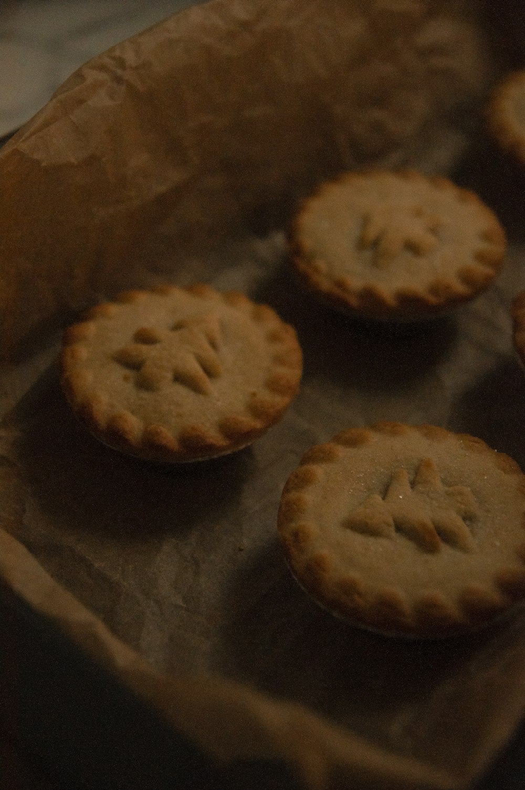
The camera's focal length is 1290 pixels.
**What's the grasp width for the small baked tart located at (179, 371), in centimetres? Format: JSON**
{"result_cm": 7.0}

